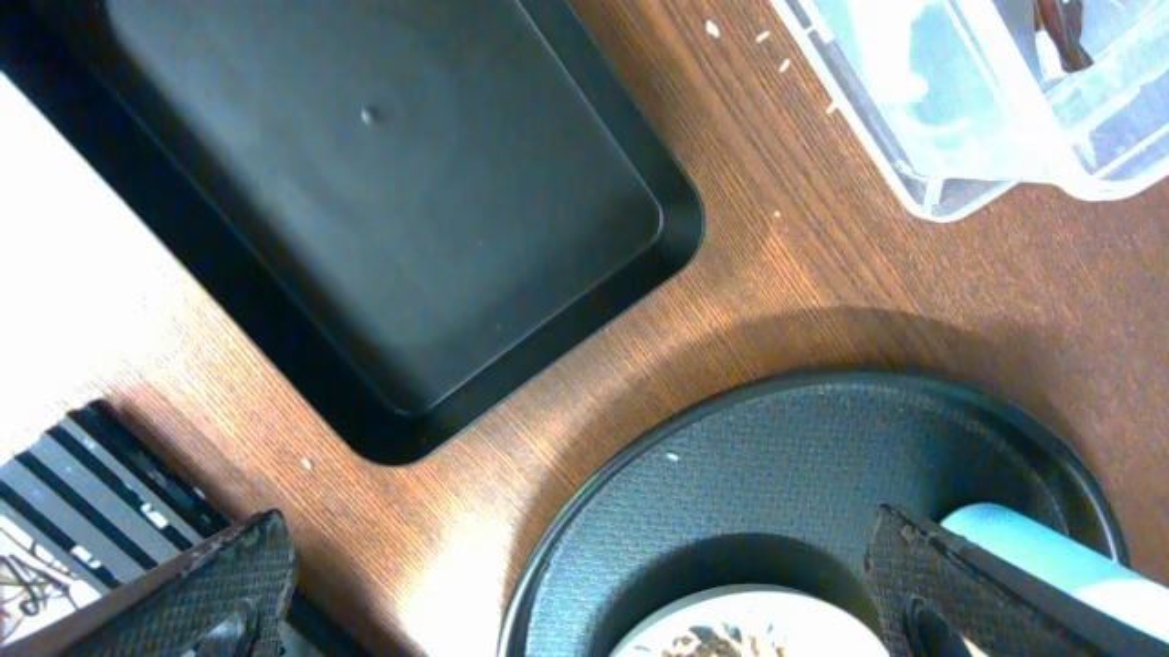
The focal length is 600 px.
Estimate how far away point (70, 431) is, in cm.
28.0
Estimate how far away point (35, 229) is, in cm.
27.4
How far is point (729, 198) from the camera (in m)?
0.294
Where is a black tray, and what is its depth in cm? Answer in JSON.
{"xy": [733, 502], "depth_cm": 32.7}
